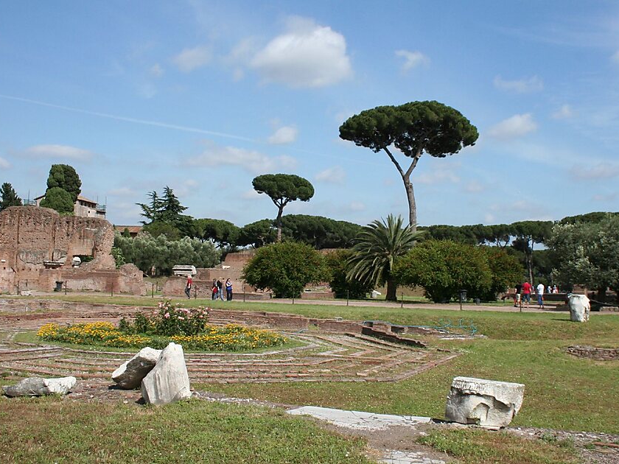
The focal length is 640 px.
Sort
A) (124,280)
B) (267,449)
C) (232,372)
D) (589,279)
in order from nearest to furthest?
1. (267,449)
2. (232,372)
3. (589,279)
4. (124,280)

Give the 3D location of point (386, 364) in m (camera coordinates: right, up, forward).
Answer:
(1.50, -2.59, 12.46)

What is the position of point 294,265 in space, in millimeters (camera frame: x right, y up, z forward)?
(-739, -1672, 32157)

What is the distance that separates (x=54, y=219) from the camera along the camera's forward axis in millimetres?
47067

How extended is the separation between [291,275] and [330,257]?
3.08 metres

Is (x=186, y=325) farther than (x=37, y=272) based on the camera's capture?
No

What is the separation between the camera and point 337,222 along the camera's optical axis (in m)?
73.1

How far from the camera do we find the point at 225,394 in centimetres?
876

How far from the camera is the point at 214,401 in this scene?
25.2 feet

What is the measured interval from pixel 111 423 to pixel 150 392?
1.06 metres

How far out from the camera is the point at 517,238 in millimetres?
67035

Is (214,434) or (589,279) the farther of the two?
(589,279)

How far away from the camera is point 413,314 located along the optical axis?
22004 mm

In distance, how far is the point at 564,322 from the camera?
1961 centimetres

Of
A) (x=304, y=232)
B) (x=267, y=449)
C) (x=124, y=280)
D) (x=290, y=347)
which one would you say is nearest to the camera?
(x=267, y=449)

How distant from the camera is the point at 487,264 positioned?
29.9 meters

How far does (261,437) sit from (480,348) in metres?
10.6

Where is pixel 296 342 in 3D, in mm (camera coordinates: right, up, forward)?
(-307, -2680, 15677)

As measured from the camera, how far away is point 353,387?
33.3 feet

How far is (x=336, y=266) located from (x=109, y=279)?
43.3 ft

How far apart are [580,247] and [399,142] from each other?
692 inches

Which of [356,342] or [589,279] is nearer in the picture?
[356,342]

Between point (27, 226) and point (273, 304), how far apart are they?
1079 inches
